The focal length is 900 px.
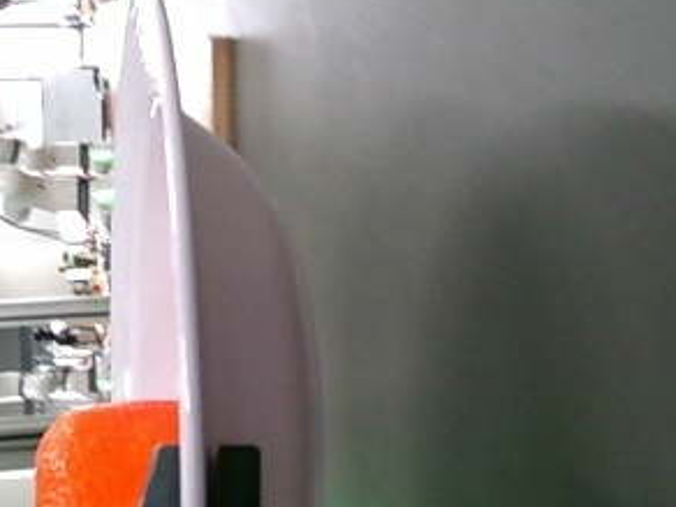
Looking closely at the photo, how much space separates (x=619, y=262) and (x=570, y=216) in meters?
0.022

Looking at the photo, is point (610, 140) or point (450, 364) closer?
point (610, 140)

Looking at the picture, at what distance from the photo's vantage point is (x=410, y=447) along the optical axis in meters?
0.334

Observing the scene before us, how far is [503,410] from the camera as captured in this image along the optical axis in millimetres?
261

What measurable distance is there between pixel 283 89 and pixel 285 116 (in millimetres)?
17

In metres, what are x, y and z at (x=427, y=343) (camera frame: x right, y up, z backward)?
(0.030, -0.030, -0.314)

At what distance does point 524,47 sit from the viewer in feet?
0.782

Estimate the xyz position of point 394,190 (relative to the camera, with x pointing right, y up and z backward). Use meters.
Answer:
(0.021, 0.024, -0.339)

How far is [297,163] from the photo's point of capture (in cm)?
48.9

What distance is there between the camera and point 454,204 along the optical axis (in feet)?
0.940

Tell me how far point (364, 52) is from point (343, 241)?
3.45 inches

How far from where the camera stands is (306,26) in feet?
1.504

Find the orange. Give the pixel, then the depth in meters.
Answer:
[98, 478], 0.192 meters

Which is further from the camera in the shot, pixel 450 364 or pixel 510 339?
pixel 450 364

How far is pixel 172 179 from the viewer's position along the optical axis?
6.53 inches

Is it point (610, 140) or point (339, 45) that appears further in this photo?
point (339, 45)

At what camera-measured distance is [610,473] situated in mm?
211

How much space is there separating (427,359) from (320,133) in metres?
0.165
